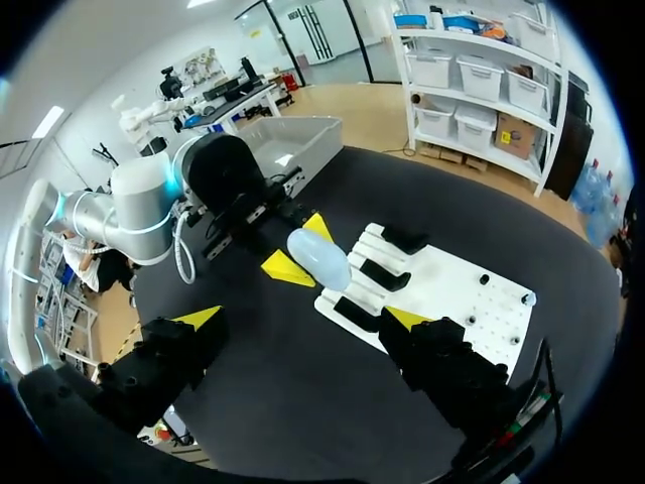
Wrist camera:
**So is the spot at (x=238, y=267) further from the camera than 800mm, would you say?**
no

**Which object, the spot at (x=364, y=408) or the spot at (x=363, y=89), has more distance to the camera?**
the spot at (x=363, y=89)

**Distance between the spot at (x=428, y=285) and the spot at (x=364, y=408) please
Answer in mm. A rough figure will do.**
175mm

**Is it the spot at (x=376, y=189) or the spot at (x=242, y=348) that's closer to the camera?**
the spot at (x=242, y=348)

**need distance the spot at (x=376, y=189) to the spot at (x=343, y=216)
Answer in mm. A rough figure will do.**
85mm

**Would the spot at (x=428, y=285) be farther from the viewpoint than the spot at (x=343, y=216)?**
no

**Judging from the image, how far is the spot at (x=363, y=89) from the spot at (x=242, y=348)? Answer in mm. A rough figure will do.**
3493mm

